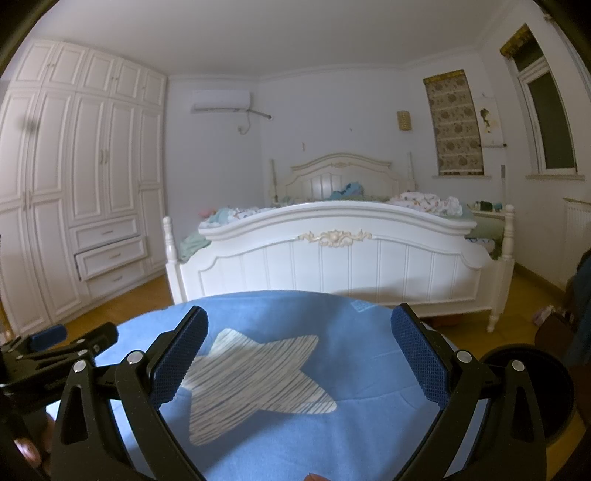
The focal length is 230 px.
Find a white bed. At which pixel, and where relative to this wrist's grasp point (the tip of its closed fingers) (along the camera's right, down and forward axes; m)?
(332, 259), offset (0.158, 0.018, 0.875)

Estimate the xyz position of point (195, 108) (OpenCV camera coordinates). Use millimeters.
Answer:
(-1314, -1792, 2352)

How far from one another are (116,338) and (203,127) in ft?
10.117

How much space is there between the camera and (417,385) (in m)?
0.182

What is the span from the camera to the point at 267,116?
9.343ft

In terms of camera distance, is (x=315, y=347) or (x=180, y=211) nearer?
(x=315, y=347)

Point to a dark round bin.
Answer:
[528,350]

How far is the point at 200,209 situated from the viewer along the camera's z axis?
2687mm

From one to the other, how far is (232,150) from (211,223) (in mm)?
2038

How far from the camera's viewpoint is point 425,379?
0.067 m

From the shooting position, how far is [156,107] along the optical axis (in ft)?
6.539

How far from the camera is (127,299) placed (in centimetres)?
163.5

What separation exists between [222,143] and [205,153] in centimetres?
27.6

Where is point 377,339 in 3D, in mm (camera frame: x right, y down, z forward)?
(107, 124, 276)

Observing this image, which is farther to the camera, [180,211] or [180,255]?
[180,211]

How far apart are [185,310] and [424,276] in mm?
965

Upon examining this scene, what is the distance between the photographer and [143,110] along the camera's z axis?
5.959 ft

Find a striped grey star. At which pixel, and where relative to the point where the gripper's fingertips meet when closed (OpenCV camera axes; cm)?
[255,374], offset (-5.0, 11.2, 10.6)

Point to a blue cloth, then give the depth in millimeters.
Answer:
(369, 370), 224 millimeters

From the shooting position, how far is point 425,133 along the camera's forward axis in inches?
92.58

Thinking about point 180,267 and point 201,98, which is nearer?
point 180,267
